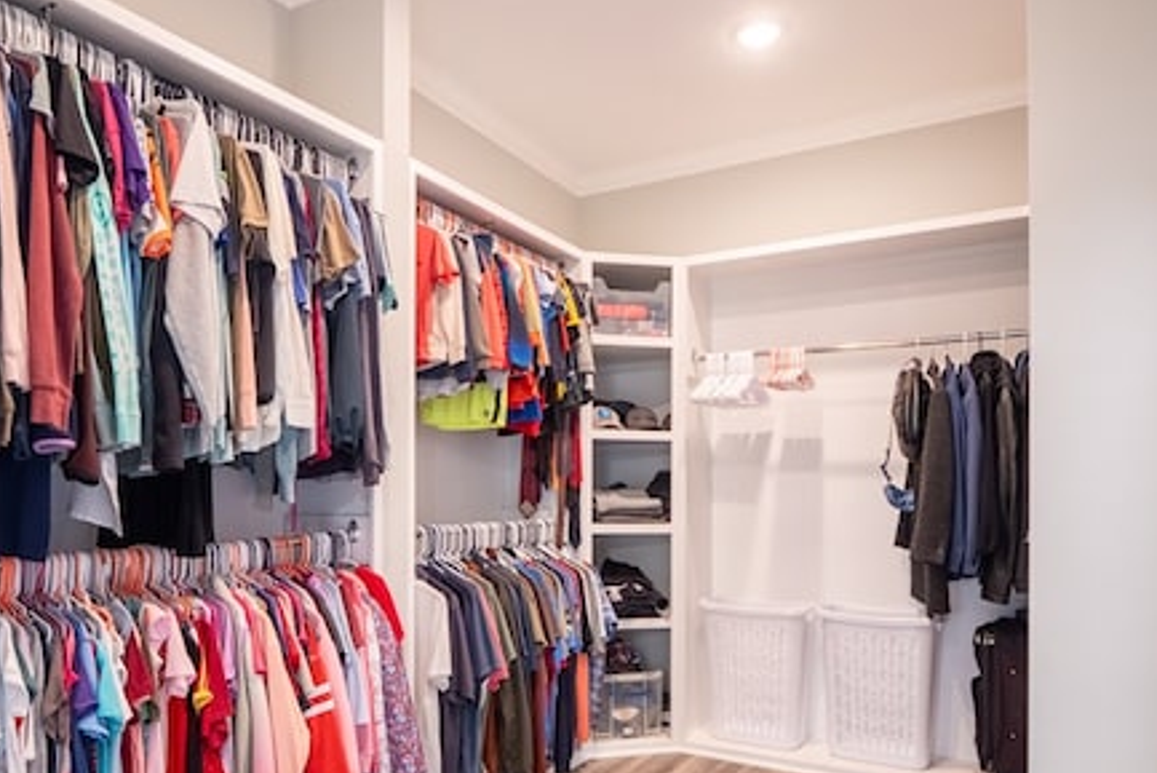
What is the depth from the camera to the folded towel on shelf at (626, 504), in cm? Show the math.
Edges: (593, 504), (668, 504)
True span across the line of sight ≈ 33.9 cm
Span in pixels = 668 - 593 = 75 px
Focal length ≈ 820 px
Depth = focal length · true span / span in pixels = 820 · 33.9 / 75 = 370.6 cm
